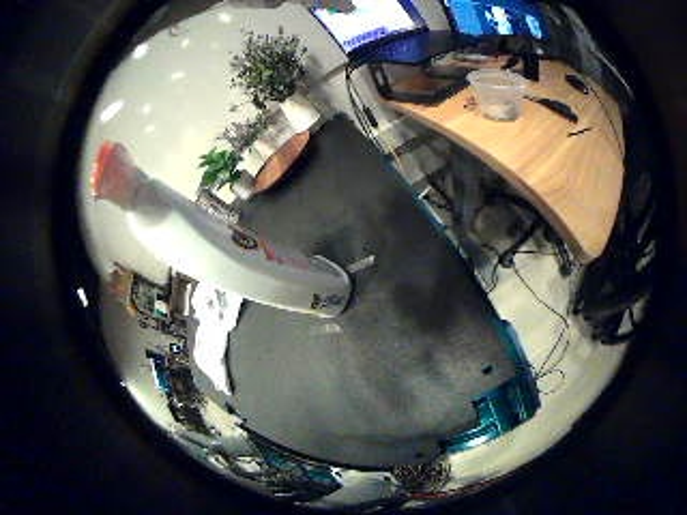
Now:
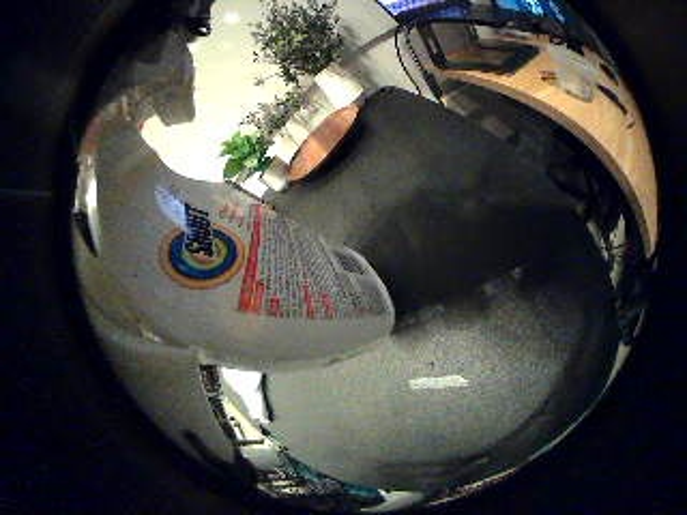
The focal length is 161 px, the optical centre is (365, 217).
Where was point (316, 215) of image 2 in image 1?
[271, 221]
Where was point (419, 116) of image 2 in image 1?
[350, 147]
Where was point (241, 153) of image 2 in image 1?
[216, 166]
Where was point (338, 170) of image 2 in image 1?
[290, 186]
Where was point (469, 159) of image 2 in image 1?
[366, 183]
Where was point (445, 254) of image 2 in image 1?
[336, 244]
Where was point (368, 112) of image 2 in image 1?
[320, 138]
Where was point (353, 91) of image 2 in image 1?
[310, 118]
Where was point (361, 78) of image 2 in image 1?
[321, 104]
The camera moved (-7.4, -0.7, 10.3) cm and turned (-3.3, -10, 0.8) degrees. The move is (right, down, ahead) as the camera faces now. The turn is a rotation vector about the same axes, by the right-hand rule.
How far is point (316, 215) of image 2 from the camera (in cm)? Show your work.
Same point in image 1: (271, 221)
Lens distortion: too large to triangulate
Estimated depth ≈ 29.4 cm
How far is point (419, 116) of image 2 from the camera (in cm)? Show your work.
Same point in image 1: (350, 147)
Lens distortion: too large to triangulate
Estimated depth ≈ 25.4 cm
